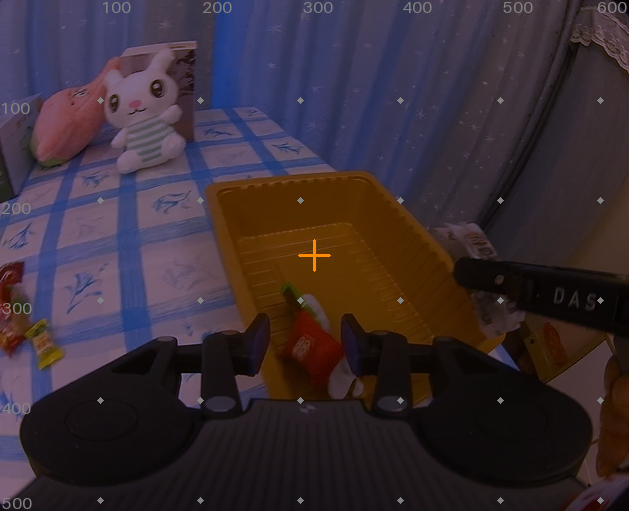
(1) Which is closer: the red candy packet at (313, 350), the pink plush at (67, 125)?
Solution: The red candy packet.
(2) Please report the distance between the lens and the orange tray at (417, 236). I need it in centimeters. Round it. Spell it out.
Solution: Thirty-one centimetres.
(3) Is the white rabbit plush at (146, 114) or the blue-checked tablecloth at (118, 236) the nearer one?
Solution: The blue-checked tablecloth.
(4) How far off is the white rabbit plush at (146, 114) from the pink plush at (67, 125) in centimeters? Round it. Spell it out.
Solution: Seventeen centimetres.
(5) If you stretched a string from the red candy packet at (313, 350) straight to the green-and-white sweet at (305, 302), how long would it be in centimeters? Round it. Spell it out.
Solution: Five centimetres.
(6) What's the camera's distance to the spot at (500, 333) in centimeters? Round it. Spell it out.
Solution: Fifteen centimetres.
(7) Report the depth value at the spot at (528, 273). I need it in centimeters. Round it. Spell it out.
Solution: Ten centimetres.
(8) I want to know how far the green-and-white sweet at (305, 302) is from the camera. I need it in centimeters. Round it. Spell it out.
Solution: Twenty-five centimetres.
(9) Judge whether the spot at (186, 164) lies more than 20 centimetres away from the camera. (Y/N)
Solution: Y.
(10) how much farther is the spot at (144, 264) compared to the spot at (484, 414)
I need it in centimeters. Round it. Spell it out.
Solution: Twenty-four centimetres.
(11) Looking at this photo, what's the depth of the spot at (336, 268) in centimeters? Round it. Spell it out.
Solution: Thirty-four centimetres.
